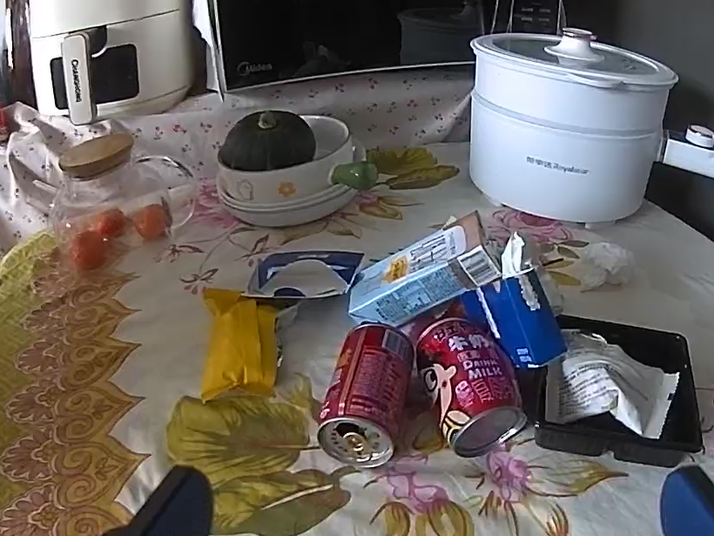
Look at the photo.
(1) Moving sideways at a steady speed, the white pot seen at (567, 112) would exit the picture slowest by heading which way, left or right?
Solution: left
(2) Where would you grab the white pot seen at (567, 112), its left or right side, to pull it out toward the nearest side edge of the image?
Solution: right
